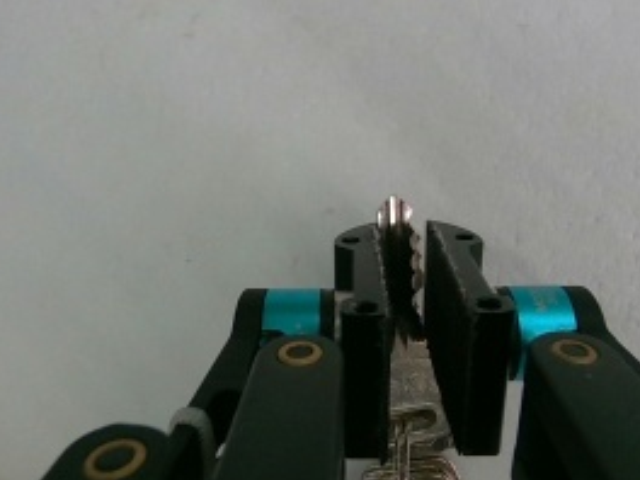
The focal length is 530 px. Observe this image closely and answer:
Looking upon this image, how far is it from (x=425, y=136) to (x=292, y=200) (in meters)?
0.036

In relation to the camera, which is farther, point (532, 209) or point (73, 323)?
point (73, 323)

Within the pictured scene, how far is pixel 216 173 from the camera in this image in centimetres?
13.8

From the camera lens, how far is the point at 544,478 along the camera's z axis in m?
0.066

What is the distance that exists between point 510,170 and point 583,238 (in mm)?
23

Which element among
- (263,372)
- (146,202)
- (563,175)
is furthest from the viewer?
(146,202)

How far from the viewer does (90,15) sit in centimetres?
14.9

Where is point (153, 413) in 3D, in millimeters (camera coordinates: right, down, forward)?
(-42, 44, 136)

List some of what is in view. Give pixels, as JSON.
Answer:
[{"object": "key", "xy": [393, 277]}]

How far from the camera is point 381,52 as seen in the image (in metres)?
0.132

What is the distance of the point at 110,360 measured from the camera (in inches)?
5.48

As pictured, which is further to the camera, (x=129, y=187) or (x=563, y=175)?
(x=129, y=187)

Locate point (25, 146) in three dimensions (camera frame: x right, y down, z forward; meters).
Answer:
(-0.081, -0.026, 0.149)

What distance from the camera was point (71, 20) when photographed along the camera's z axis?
15.0cm

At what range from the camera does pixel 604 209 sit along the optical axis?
0.387ft

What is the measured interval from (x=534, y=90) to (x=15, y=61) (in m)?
0.140

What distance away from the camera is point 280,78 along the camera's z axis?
0.136 m

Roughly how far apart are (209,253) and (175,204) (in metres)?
0.016
